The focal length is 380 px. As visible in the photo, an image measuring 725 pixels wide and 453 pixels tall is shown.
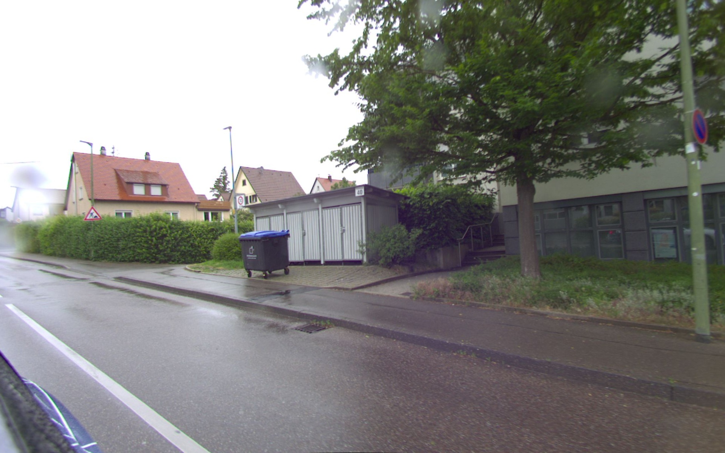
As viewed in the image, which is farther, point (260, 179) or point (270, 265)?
point (260, 179)

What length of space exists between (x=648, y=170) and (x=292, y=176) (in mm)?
53346

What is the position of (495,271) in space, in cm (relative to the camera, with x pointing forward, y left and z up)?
(826, -304, -99)

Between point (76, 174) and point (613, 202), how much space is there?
45.8 meters

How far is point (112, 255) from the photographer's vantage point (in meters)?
19.3

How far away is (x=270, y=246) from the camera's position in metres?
10.5

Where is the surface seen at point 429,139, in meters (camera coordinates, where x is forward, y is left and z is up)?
(6.99, -1.35, 1.55)

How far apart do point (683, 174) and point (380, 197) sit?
25.0ft

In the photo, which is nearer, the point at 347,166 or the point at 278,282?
the point at 347,166

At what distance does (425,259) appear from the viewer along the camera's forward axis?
39.6 feet

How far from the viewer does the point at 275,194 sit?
53.2 meters

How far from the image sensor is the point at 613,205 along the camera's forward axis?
10.2 meters

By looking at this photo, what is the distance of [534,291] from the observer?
6.54 meters

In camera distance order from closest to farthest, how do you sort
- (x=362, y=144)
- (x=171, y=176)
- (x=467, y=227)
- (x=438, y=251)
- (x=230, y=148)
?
(x=362, y=144), (x=438, y=251), (x=467, y=227), (x=230, y=148), (x=171, y=176)

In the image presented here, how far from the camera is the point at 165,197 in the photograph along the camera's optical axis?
40.8 meters

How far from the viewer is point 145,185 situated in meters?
39.3

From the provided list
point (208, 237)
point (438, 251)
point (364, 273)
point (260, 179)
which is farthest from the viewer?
point (260, 179)

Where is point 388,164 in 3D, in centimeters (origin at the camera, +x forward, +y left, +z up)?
(1057, -90, 165)

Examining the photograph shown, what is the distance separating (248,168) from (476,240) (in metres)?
45.5

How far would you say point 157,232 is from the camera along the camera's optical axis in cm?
1942

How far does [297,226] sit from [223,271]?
3.04 meters

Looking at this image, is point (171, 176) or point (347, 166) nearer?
point (347, 166)

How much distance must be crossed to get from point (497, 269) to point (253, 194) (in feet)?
154
